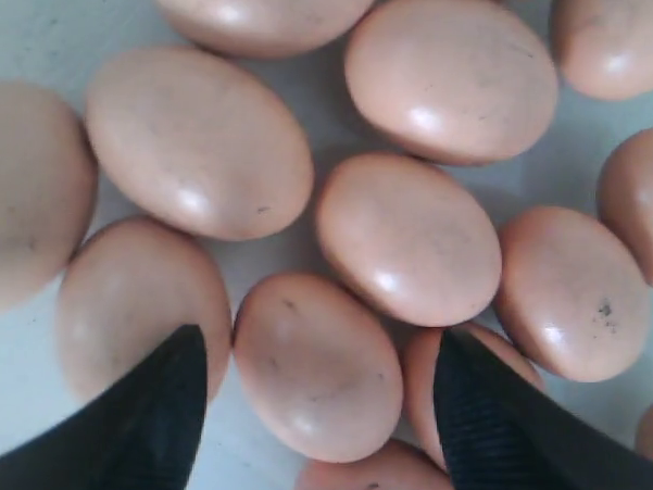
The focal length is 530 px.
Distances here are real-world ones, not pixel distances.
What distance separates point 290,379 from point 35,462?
6.9 cm

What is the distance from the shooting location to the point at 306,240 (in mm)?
172

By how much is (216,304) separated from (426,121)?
0.067 metres

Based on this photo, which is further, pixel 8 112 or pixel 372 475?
pixel 372 475

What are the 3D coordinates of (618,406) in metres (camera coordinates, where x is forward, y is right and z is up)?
(0.216, 0.115, -0.064)

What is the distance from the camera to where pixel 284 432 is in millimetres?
137

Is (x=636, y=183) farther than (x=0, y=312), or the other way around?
(x=636, y=183)

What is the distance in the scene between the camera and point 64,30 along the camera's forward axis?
0.141 metres

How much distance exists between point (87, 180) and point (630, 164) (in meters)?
0.147

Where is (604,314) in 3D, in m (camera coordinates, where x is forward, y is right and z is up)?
(0.148, 0.075, -0.019)

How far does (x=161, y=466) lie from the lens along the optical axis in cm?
9.2

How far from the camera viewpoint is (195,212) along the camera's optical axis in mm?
120

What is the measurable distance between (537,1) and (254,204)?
0.390 feet

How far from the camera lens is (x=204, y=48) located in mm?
123

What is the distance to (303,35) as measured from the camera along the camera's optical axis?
118 mm

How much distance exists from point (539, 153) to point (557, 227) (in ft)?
0.157

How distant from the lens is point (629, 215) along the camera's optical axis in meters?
0.154

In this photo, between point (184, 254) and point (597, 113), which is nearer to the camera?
point (184, 254)

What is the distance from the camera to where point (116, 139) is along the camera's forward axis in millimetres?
115

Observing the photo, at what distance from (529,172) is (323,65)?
8.2 cm

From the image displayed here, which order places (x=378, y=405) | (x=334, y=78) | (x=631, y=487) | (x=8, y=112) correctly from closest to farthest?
(x=631, y=487) < (x=8, y=112) < (x=378, y=405) < (x=334, y=78)

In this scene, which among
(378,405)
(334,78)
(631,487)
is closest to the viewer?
(631,487)

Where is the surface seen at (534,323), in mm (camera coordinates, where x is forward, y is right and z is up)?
(148, 57, -21)
